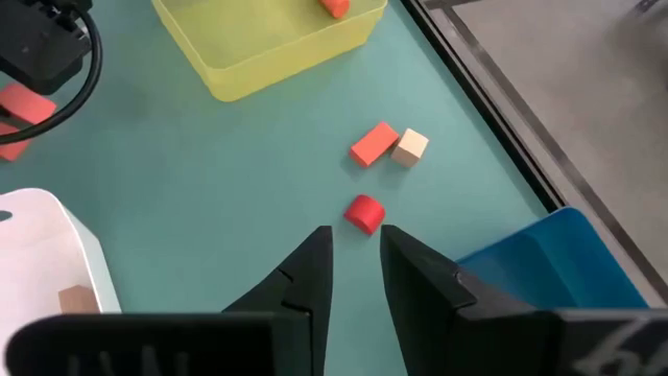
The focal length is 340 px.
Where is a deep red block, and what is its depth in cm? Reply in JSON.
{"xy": [365, 213], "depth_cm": 36.5}
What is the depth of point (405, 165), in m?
0.419
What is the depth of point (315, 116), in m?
0.426
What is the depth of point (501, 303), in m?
0.061
